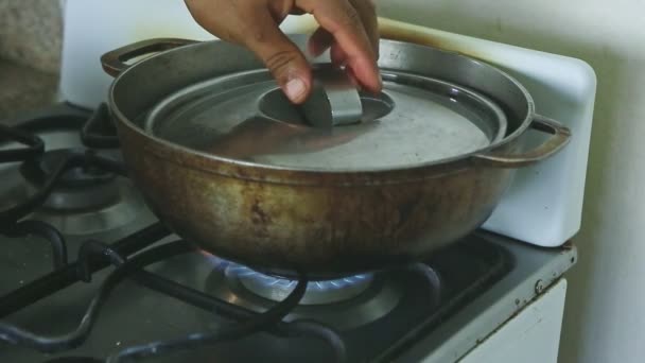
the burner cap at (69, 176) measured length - 8 cm
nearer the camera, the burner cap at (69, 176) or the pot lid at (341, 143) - the pot lid
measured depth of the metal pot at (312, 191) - 86 cm
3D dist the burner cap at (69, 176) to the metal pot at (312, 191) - 39 cm
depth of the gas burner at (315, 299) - 100 cm
